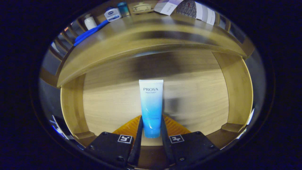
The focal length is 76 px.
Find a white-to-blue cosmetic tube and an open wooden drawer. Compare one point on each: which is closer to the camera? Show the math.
White-to-blue cosmetic tube: at (151, 103), depth ≈ 11.9 cm
Open wooden drawer: at (193, 99), depth ≈ 15.1 cm
Depths: 11.9 < 15.1
Closer: white-to-blue cosmetic tube
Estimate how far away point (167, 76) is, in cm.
17.7
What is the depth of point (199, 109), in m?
0.142
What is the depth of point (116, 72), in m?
0.201
